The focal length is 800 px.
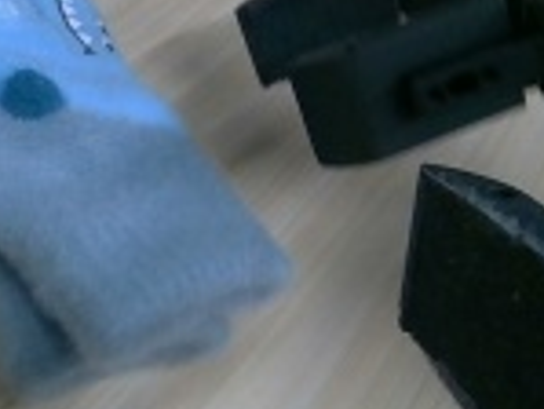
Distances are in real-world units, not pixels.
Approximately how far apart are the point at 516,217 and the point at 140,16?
7.01 inches

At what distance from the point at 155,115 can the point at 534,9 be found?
0.082m

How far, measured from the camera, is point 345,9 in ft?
0.691

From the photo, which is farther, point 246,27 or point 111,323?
point 246,27

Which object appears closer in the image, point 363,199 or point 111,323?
point 111,323

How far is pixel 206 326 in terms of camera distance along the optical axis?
6.66 inches

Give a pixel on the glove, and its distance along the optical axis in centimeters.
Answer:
(12, 140), 15.9 centimeters

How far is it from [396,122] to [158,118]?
0.187ft

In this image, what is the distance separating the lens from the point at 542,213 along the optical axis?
0.301 feet

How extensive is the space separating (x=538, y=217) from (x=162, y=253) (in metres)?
0.084

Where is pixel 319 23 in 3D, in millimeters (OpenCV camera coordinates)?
(11, -47, 211)

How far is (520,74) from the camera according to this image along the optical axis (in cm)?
15.8

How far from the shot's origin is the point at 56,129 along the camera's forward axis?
166mm

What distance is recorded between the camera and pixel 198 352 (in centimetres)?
17.9

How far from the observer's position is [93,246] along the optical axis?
15.1 cm

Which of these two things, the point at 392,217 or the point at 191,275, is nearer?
the point at 191,275

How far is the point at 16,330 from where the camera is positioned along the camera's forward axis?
0.467 feet

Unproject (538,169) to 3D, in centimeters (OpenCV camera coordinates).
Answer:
(9.9, -1.4, 32.8)
